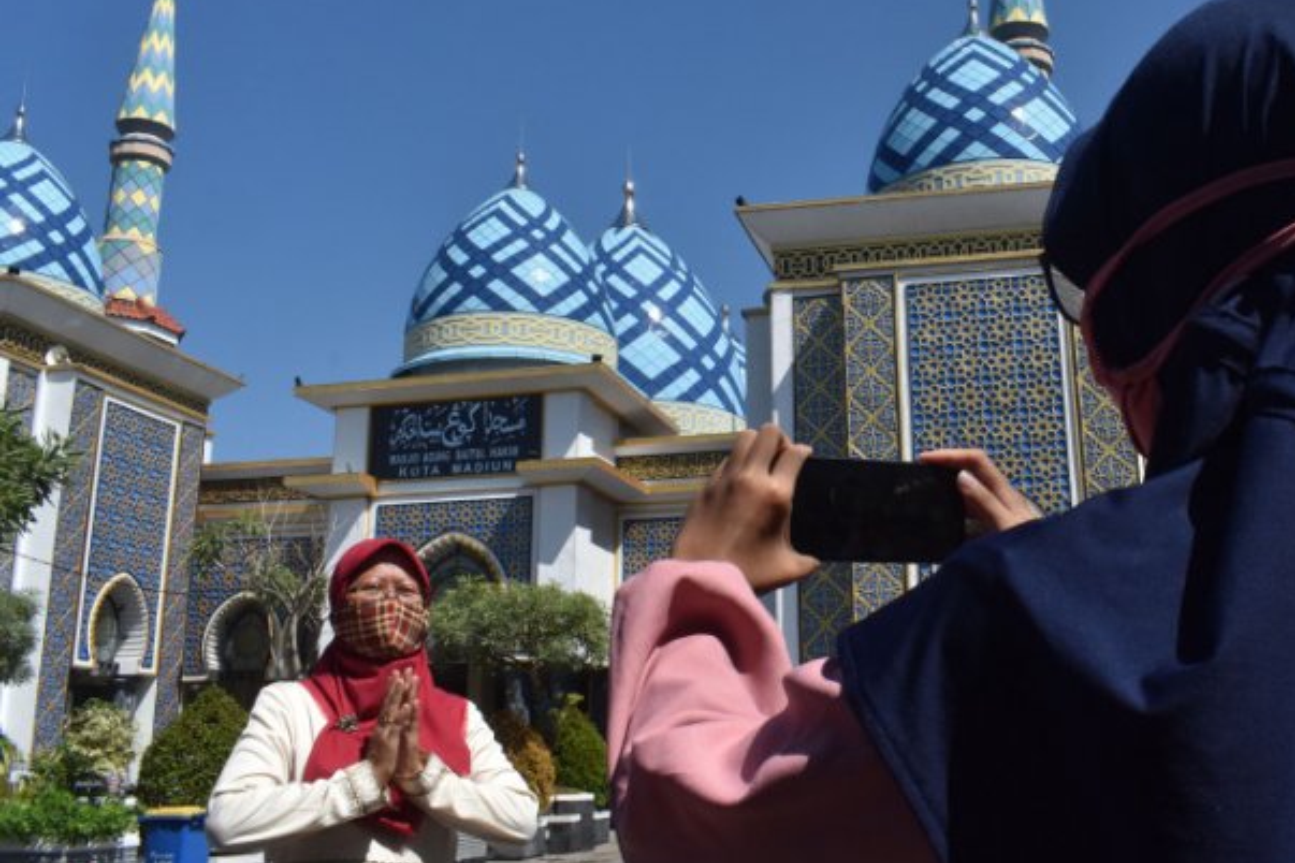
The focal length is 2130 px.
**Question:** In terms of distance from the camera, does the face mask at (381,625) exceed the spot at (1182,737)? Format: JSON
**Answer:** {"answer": true}

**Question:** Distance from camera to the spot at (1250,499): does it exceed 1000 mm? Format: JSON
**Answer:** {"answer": true}

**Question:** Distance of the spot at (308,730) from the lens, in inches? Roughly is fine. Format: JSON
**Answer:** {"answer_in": 174}

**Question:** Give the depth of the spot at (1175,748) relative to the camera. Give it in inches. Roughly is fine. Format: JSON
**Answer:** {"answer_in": 135}

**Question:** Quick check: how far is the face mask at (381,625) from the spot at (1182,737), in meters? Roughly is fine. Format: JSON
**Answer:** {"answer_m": 1.84}

